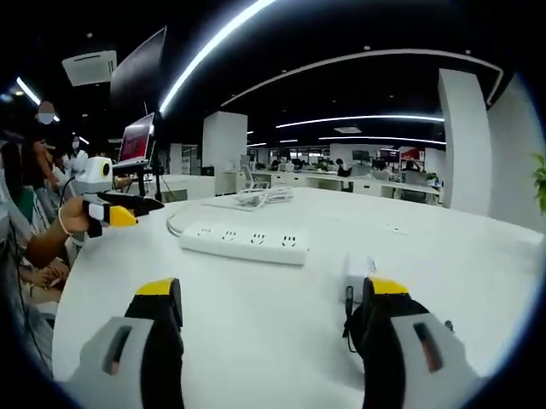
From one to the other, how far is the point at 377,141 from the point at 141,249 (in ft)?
18.886

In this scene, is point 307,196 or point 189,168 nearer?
point 307,196

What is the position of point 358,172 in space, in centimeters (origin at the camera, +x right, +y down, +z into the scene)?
(160.0, -57.8, 302.5)

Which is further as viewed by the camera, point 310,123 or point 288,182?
point 310,123

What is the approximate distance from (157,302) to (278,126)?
566.2 centimetres

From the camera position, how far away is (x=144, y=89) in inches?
102.98

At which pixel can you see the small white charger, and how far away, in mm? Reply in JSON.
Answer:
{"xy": [354, 277], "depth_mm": 149}

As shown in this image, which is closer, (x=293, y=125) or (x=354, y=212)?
(x=354, y=212)

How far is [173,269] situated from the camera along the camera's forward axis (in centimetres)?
20.6

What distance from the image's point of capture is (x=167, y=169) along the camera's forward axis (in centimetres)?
482.2

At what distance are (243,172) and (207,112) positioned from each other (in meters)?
2.545

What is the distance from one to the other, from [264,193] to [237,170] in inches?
155.05

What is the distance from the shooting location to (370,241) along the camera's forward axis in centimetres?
30.1

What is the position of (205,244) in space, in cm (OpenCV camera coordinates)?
(-10.3, 6.3, 25.7)

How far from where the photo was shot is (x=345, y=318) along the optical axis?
13.2cm

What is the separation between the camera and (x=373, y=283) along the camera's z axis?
3.51 inches

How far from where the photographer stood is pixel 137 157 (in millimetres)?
680

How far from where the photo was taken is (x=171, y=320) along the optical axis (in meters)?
0.062
